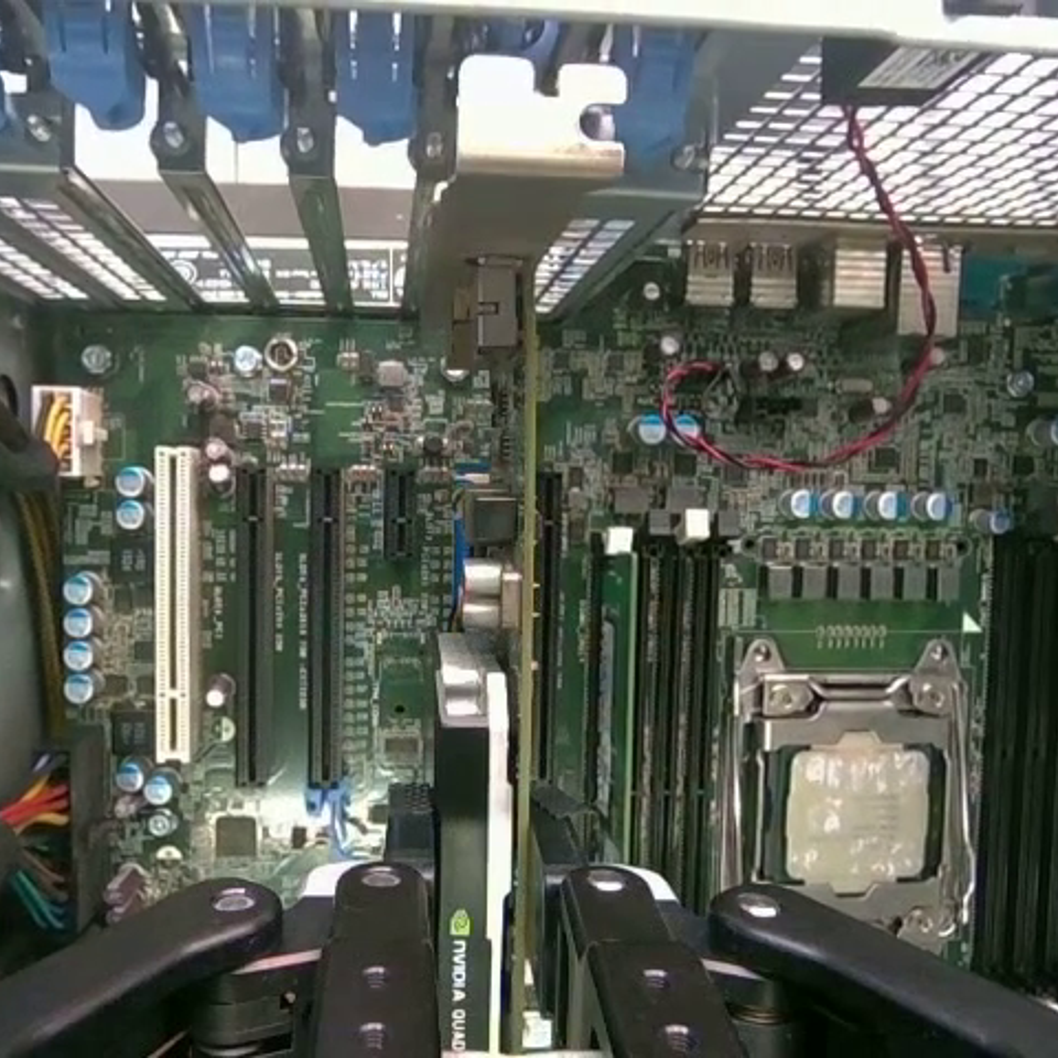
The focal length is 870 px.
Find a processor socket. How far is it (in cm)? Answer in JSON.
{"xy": [860, 807], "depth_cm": 25.5}
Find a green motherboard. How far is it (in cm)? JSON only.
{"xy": [329, 594], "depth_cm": 24.8}
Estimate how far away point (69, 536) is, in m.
0.242
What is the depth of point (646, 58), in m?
0.123
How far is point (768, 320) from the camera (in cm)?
25.0
